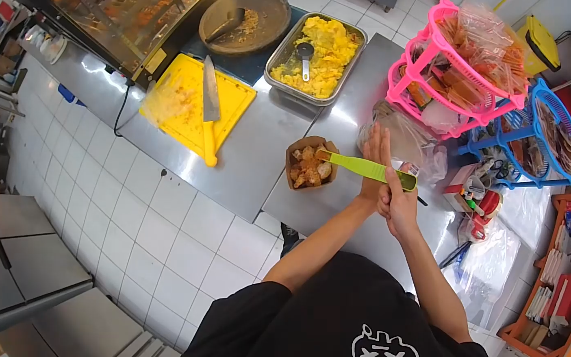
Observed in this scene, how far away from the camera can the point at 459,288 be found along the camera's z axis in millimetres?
604

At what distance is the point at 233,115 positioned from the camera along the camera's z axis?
70.7 centimetres

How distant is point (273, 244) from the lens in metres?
1.500

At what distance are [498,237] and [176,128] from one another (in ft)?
3.699

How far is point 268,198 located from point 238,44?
0.481 meters

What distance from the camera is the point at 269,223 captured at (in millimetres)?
1528

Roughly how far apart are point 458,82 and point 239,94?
61.0 cm

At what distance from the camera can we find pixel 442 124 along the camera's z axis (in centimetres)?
57.9

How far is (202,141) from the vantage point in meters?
0.683

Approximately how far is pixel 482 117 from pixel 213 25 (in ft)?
2.704

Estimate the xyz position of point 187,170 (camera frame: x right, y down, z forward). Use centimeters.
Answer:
(-29.9, -2.7, 71.4)

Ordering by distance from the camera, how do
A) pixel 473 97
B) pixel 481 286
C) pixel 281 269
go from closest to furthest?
pixel 281 269 → pixel 473 97 → pixel 481 286

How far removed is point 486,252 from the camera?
606mm

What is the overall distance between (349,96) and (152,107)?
2.014ft

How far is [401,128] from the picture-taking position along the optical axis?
1.552 feet

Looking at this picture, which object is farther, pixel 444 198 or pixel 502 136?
pixel 444 198

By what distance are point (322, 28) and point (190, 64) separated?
0.440 metres

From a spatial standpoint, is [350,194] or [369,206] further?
[350,194]

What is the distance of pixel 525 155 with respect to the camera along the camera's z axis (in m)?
0.468

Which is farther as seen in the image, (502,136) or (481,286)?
(481,286)

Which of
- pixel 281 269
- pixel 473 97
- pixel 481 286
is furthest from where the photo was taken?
pixel 481 286

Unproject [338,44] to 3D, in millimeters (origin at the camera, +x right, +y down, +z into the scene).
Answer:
(145, -394, 638)

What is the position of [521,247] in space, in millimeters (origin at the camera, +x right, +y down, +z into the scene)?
(888, 252, 595)
